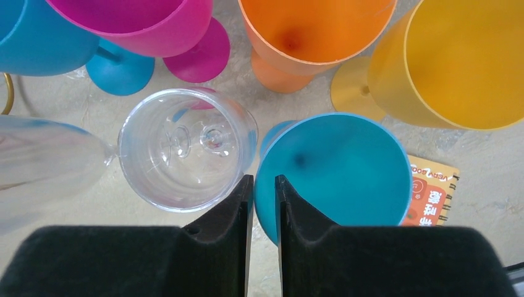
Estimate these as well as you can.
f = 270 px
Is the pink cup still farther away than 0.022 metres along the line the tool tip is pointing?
yes

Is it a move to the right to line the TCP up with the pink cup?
no

